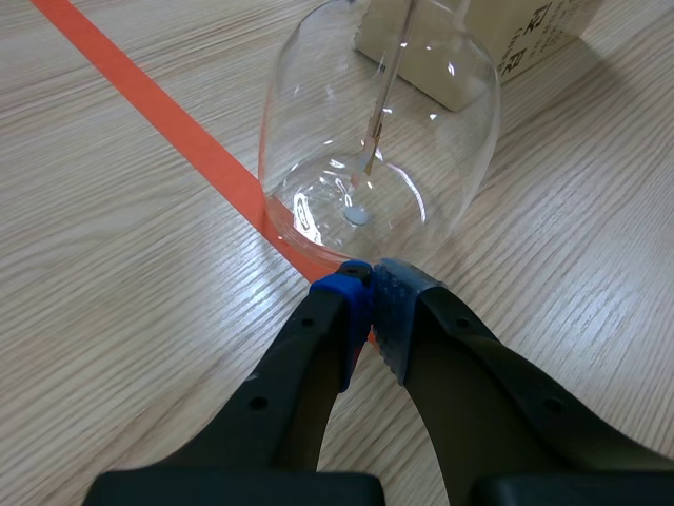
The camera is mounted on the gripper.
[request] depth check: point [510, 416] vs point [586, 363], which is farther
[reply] point [586, 363]
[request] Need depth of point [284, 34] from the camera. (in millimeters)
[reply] 278
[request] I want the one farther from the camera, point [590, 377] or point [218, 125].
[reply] point [218, 125]
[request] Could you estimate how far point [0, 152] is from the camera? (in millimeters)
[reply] 199
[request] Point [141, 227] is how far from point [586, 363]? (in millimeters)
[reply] 209
